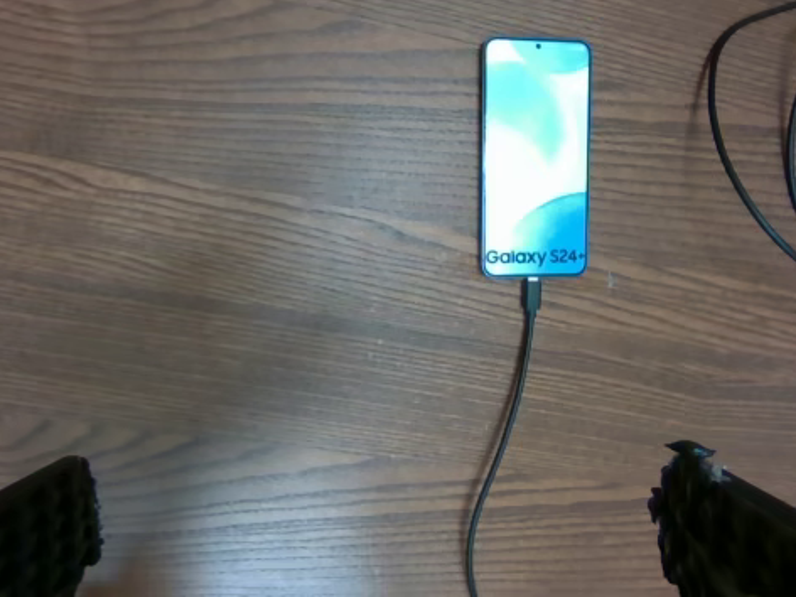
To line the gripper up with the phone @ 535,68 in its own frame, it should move 11.5 centimetres to the right and 4.8 centimetres up.
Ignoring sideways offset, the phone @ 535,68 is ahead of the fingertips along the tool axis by 31.9 centimetres.
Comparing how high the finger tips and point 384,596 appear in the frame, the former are higher.
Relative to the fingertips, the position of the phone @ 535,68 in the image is higher.
